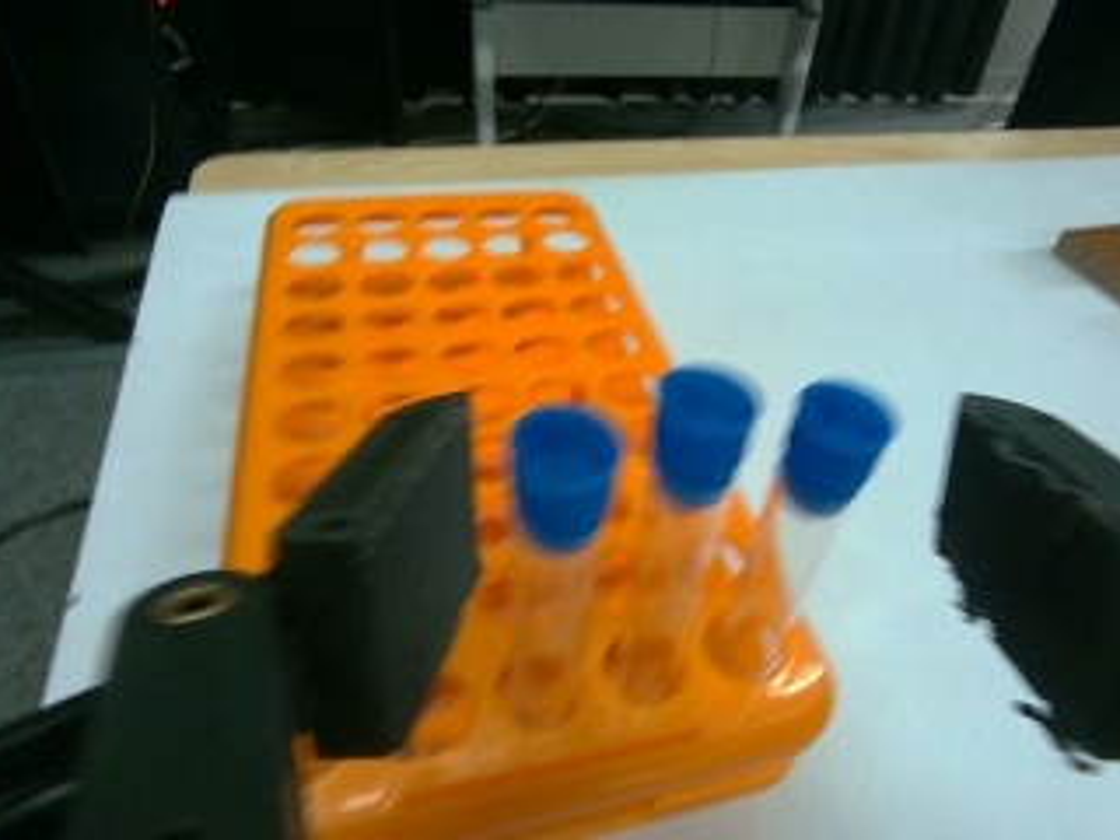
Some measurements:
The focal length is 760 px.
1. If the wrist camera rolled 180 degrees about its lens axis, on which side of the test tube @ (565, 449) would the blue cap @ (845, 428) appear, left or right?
left
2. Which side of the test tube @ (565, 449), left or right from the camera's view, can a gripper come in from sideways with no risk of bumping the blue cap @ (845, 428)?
left
